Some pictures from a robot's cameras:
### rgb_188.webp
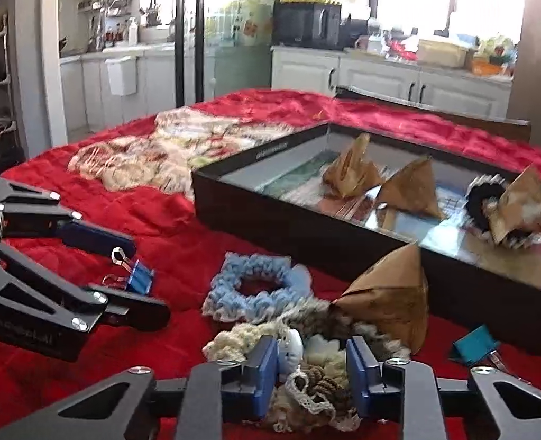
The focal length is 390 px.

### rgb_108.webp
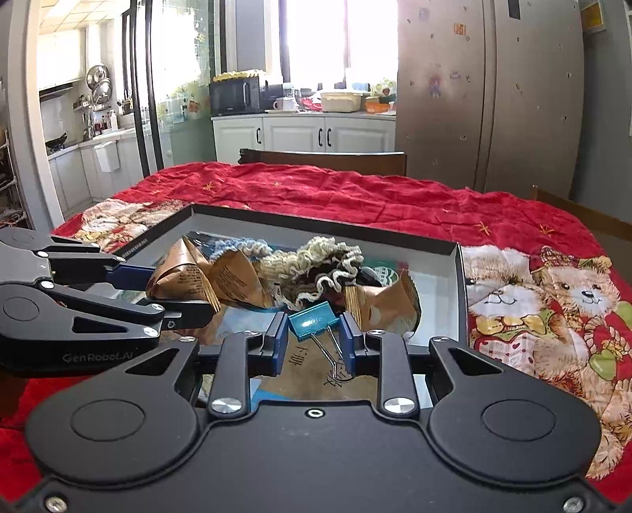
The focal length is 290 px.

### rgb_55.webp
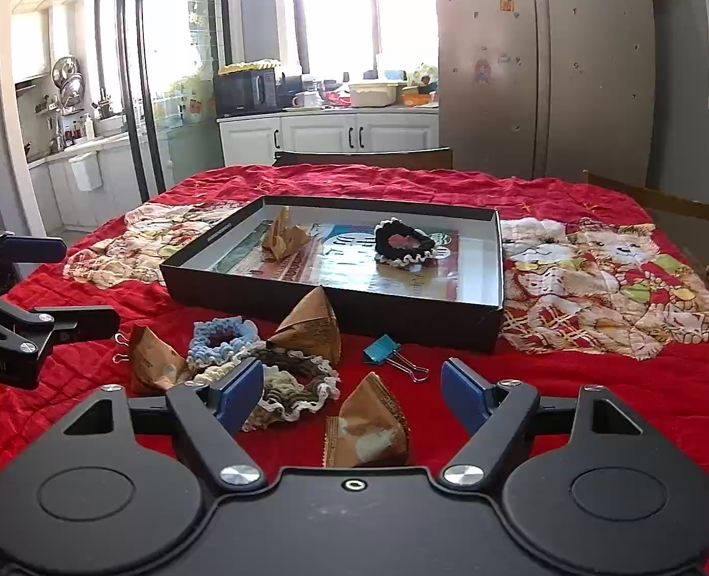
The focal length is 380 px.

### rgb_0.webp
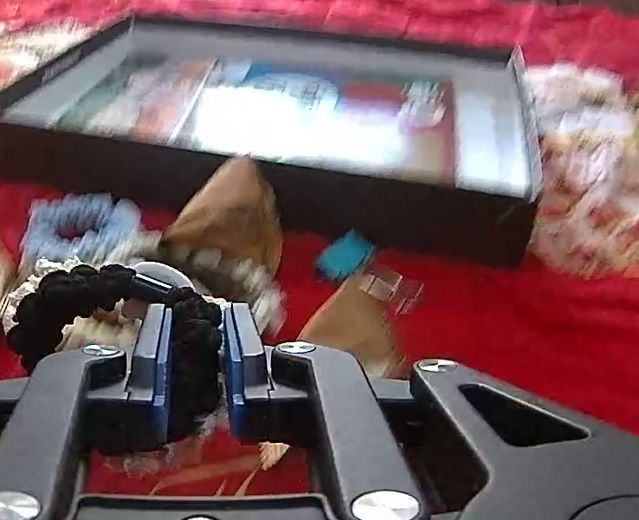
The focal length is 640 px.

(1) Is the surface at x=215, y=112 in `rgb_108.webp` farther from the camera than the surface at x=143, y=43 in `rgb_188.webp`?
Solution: No
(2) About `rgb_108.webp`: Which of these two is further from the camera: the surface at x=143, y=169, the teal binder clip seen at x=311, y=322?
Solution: The surface at x=143, y=169
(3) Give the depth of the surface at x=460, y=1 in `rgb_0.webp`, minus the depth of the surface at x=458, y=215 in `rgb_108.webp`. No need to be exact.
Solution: 27 centimeters
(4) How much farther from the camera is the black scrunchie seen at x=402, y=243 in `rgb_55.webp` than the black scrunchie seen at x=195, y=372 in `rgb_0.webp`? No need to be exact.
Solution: 29 centimeters
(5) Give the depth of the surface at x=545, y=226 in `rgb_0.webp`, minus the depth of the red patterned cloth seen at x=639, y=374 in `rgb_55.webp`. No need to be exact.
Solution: 10 centimeters
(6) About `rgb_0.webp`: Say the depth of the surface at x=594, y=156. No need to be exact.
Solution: 39 centimeters
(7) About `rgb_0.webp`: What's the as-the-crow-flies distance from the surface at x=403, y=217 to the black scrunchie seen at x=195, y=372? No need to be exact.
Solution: 19 centimeters
